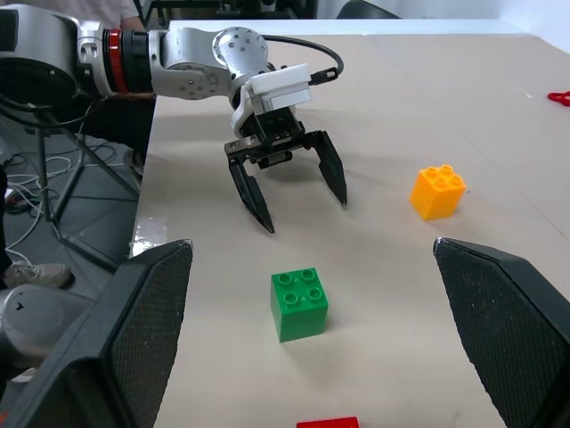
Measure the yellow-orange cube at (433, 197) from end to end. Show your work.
Real size ≈ 5.3 cm
Edge pixels: (424, 219), (449, 166)
Apparent size = sqrt((449 - 424)^2 + (219 - 166)^2) = 59 px
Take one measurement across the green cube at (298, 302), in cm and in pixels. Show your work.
Real size ≈ 4.5 cm
Edge pixels: (292, 272), (306, 337)
Apparent size = sqrt((306 - 292)^2 + (337 - 272)^2) = 66 px
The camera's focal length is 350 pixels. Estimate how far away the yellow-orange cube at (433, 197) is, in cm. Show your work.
Distance = focal length * real size / apparent size = 350 * 5.3 / 59 = 31.4 cm
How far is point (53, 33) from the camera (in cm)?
27.7
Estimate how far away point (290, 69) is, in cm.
26.6
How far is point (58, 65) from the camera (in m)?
0.277
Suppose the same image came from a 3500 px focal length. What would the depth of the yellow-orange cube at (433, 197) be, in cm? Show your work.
Distance = focal length * real size / apparent size = 3500 * 5.3 / 59 = 314.4 cm
